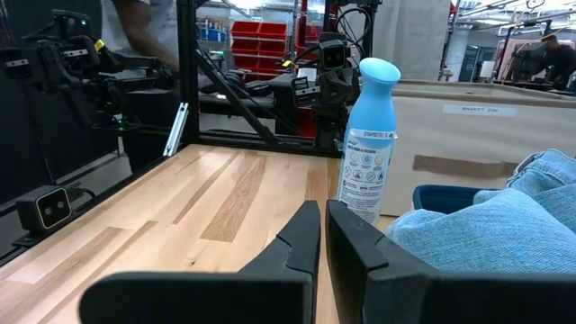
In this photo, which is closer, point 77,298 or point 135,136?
point 77,298

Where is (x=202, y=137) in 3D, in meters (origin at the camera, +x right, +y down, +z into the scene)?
(-0.247, -0.074, 0.806)

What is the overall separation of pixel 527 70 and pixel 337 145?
5.024 metres

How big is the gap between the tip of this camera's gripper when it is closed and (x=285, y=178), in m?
0.513

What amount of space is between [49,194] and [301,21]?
224.9 centimetres

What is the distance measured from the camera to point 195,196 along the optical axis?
51.1cm

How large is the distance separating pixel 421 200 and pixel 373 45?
218.6 centimetres

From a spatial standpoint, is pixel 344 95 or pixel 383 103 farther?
pixel 344 95

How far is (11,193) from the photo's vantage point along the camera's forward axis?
2.113m

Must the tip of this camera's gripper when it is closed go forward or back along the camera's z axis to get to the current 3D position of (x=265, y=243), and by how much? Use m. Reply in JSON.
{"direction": "forward", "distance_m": 0.291}

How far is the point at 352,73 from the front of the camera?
56.9cm

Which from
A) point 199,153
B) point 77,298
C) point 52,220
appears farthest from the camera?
point 199,153

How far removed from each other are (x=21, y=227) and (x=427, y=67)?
258.4cm

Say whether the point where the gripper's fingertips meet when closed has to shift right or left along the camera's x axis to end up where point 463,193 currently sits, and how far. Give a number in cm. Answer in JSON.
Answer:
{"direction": "right", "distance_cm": 15.3}

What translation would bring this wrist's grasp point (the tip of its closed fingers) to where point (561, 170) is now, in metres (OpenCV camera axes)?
(0.233, -0.012, 0.148)

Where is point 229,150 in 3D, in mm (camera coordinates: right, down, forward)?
(-163, -35, 766)

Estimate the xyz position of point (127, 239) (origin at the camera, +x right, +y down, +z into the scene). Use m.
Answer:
(-0.219, 0.101, 0.382)

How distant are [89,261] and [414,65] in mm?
2474

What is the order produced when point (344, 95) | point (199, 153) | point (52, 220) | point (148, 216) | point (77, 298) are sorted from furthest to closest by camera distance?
1. point (199, 153)
2. point (344, 95)
3. point (148, 216)
4. point (52, 220)
5. point (77, 298)

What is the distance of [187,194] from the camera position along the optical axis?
0.515 m

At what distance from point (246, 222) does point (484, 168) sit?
14.90 inches

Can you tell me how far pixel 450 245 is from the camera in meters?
0.156

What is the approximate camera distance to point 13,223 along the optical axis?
1.254 feet

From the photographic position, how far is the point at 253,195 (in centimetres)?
53.2

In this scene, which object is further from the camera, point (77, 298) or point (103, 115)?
point (103, 115)

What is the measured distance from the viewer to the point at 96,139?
288.3 centimetres

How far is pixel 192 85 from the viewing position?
0.741 metres
